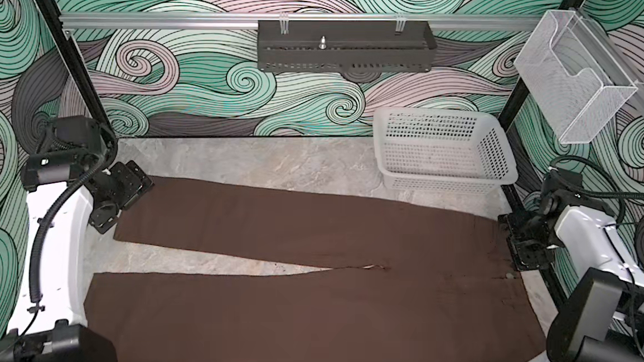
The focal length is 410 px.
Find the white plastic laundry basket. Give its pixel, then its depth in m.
(417, 151), 1.216 m
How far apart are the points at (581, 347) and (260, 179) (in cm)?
82.4
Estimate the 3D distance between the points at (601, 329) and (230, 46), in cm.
93.2
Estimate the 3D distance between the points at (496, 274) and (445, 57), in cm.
56.9
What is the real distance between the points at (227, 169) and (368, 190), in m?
0.405
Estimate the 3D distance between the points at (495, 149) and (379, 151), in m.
0.335
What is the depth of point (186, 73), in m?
1.115
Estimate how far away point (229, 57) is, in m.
1.084
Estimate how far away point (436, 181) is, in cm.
105.0
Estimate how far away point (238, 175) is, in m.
1.169
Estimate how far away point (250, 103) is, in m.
1.199
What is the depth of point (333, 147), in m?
1.235
